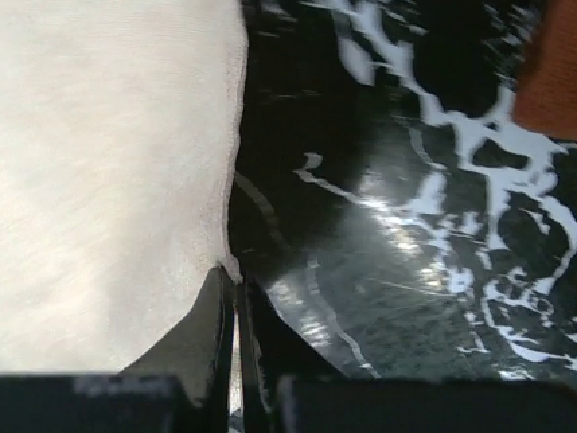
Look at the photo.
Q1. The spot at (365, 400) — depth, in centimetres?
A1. 3.4 cm

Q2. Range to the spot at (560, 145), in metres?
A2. 0.168 m

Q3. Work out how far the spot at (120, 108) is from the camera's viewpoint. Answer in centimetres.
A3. 21.4 cm

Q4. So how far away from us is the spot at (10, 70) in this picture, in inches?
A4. 8.6 in

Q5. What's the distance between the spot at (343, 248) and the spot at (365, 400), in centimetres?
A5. 17.8 cm

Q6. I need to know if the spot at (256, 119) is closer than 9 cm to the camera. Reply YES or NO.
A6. NO

